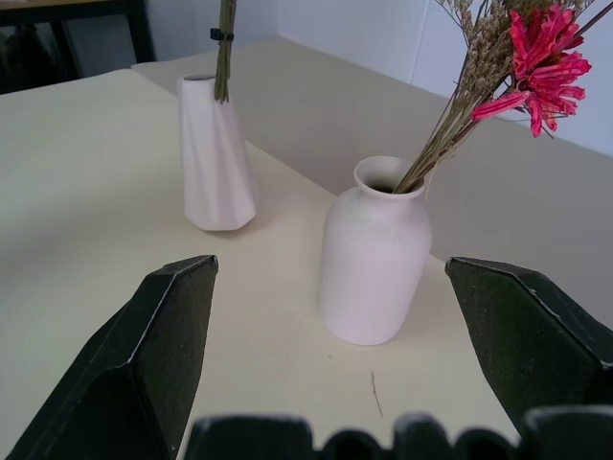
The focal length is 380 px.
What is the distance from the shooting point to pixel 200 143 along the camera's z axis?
328 millimetres

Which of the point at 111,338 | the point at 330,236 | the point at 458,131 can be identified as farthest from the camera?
the point at 330,236

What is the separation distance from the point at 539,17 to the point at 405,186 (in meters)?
0.106

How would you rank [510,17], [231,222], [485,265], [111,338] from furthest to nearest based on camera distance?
[231,222]
[510,17]
[485,265]
[111,338]

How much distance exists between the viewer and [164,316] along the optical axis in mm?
68

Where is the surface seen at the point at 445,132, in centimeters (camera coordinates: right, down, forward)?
(8.1, -5.4, 21.3)

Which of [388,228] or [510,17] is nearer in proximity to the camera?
[510,17]

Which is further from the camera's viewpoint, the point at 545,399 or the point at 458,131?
the point at 458,131

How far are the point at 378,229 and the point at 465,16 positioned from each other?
12.2 cm

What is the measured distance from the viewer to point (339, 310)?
290mm

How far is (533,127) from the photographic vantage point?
0.172 metres

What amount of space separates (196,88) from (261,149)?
22.8cm

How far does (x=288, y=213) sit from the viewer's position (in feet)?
1.412

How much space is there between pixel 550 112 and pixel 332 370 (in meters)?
0.219

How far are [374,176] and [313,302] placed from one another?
13.4 cm

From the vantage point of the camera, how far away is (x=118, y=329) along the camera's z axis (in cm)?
6.3

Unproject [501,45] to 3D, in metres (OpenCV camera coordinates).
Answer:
(0.092, -0.084, 0.173)

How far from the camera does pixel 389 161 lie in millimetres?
258

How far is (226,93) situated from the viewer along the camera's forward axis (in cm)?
31.7

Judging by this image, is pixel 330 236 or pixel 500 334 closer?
pixel 500 334

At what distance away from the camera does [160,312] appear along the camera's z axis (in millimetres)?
66

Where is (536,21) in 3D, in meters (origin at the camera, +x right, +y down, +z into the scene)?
(0.101, -0.089, 0.162)

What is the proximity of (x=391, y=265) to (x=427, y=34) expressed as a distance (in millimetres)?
599
